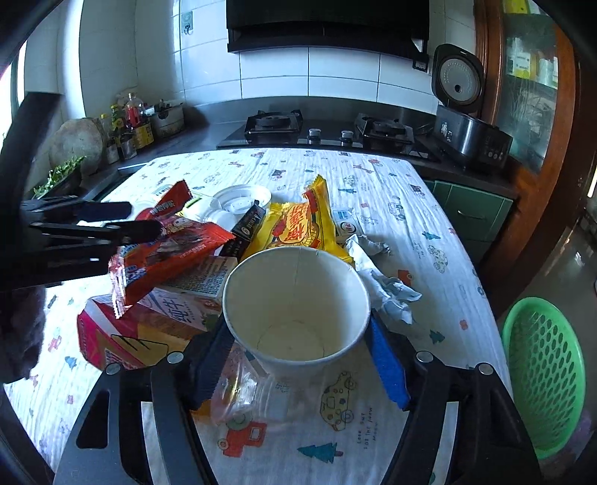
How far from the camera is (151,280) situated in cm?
14.0

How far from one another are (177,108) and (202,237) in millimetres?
1072

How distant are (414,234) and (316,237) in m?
0.212

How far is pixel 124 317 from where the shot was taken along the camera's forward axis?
0.410 ft

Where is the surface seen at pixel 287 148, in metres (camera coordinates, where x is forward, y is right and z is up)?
(0.570, -0.028, 0.282)

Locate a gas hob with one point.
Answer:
(317, 129)

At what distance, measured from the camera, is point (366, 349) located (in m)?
0.185

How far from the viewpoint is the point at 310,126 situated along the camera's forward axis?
0.837 meters

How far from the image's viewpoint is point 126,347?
0.364 feet

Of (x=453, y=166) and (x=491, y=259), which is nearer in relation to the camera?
(x=453, y=166)

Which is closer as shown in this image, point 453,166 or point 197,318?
point 197,318

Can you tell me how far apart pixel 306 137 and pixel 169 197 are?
65.3 cm

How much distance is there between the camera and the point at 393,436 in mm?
125

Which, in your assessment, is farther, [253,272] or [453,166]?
[453,166]

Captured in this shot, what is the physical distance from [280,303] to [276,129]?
2.572 ft

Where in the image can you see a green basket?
(541, 377)

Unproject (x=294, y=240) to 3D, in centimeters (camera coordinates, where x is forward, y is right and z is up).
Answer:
(17.7, -0.2, 1.1)

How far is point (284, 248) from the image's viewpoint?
13.6 centimetres

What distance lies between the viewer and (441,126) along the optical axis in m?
0.634

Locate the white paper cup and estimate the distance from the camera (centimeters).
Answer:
(297, 299), 14.8 centimeters
